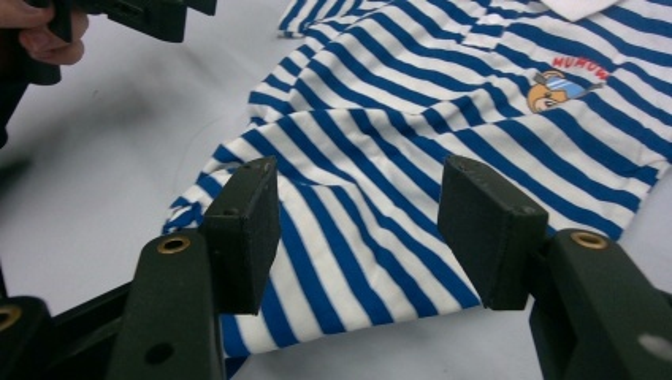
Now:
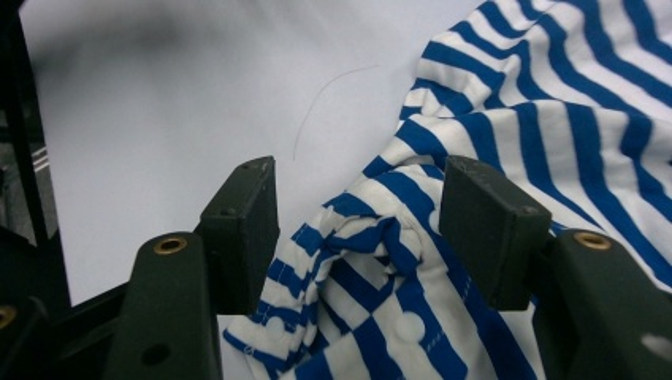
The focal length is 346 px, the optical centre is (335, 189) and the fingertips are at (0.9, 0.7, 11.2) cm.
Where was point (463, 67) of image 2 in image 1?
[266, 103]
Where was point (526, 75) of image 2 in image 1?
[312, 99]
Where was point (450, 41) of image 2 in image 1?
[261, 89]
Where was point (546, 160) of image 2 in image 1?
[318, 149]
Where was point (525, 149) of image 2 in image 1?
[299, 145]
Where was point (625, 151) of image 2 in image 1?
[365, 131]
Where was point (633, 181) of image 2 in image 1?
[378, 149]
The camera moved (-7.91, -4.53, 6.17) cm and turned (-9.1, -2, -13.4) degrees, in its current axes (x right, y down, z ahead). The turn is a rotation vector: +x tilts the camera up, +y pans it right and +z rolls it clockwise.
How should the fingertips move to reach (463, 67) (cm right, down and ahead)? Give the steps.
Match in image 1: (266, 103)
Lens distortion: small
With the camera's turn undone = (266, 103) rotated by (9.1, 2, 13.4) degrees = (304, 30)
Disparity in x = 304 - 463 = -159 px
Pixels from centre = 304 - 335 = -31 px
Depth = (focal length * move right - pixels from centre * move ahead) / disparity = (346 * (-7.91) - (-31) * 6.17) / (-159) = (-2736.86 - (-191.27)) / (-159) = -2545.59 / (-159) = 16.0 cm
Right of the camera = (x - centre x) * depth / focal length = (463 - 335) * 16.0 / 346 = 5.9 cm
Down from the camera = (y - centre y) * depth / focal length = (67 - 189) * 16.0 / 346 = -5.6 cm
Offset = (right, down, depth) - fingertips = (5.9, -5.6, 16.0) - (0.9, 0.7, 11.2) = (5.0, -6.3, 4.8) cm
Would closing now pinch that exact spot? no
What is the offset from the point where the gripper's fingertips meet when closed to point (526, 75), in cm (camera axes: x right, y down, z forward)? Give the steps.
Match in image 1: (312, 99)
Lens distortion: small
With the camera's turn undone = (312, 99) rotated by (9.1, 2, 13.4) degrees = (352, 36)
Disparity in x = 352 - 526 = -174 px
Pixels from centre = 352 - 335 = 17 px
Depth = (focal length * move right - pixels from centre * move ahead) / disparity = (346 * (-7.91) - 17 * 6.17) / (-174) = (-2736.86 - 104.89) / (-174) = -2841.75 / (-174) = 16.3 cm
Right of the camera ~ 9.1 cm
Down from the camera ~ -5.5 cm
Offset = (right, down, depth) - fingertips = (9.1, -5.5, 16.3) - (0.9, 0.7, 11.2) = (8.2, -6.2, 5.1) cm
Would closing now pinch that exact spot? no
